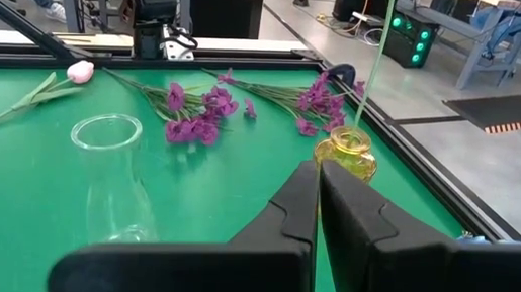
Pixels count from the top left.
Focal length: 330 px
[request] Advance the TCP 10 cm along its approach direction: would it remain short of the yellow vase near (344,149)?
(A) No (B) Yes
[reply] (B)
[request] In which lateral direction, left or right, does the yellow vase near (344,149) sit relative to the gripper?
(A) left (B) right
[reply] (B)
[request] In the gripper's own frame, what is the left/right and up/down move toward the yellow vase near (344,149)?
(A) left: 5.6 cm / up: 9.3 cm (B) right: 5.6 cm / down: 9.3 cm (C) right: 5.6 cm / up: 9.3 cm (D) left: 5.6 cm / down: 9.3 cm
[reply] (B)
